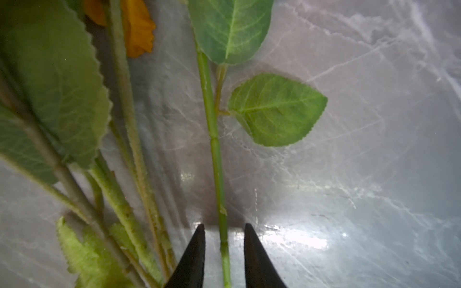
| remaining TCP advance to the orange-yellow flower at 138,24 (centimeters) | 3 |
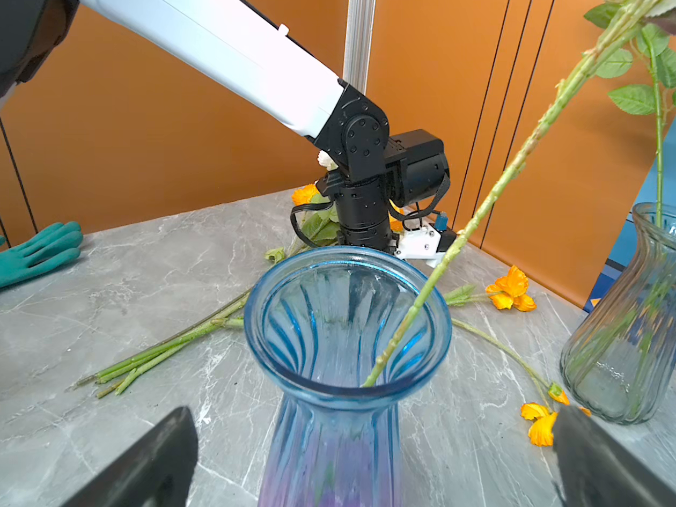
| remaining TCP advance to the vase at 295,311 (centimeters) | 10 |
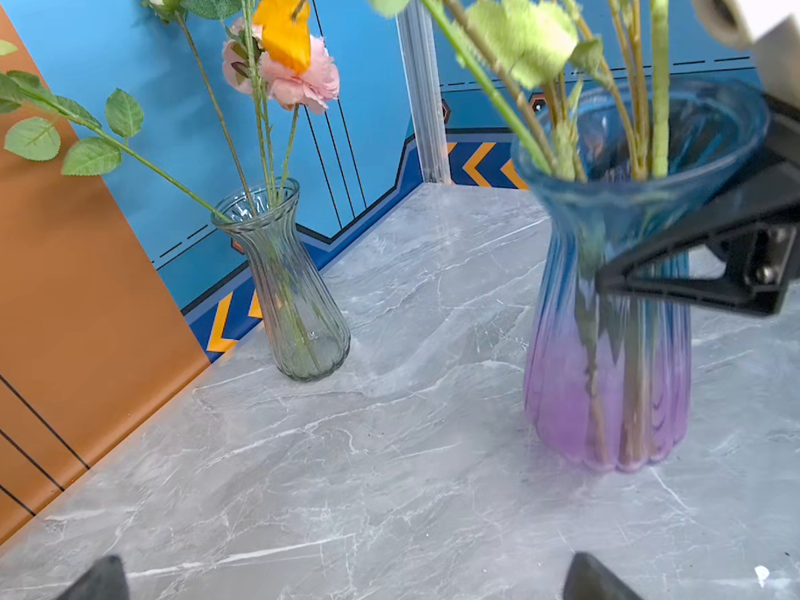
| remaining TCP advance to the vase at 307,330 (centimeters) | 42 |
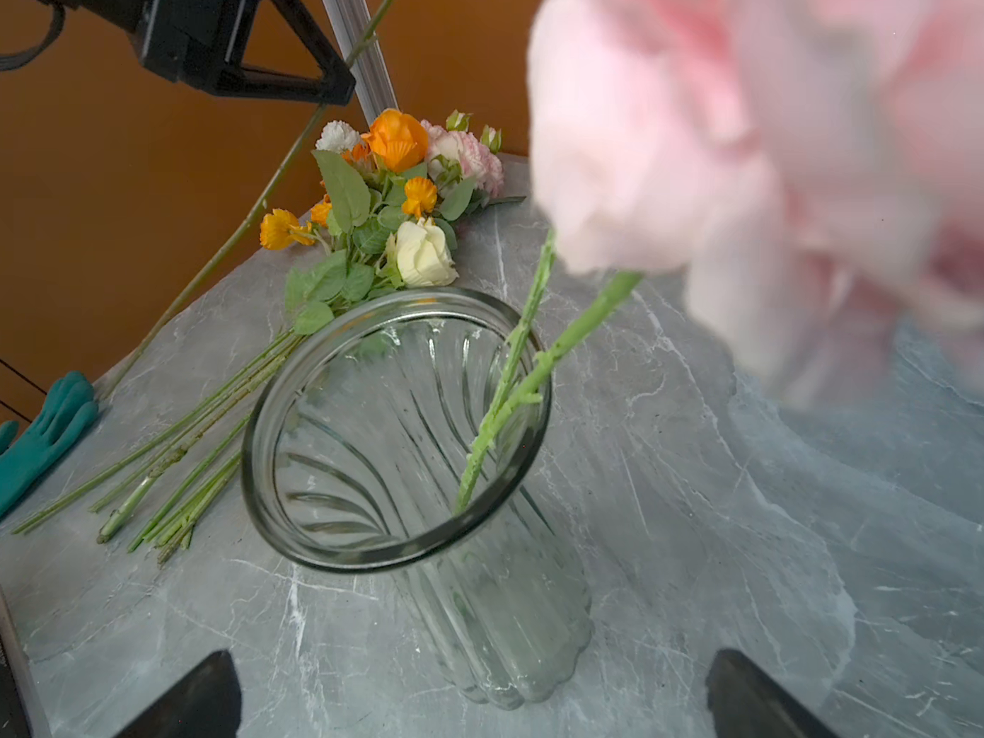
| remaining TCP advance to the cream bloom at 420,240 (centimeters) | 43 |
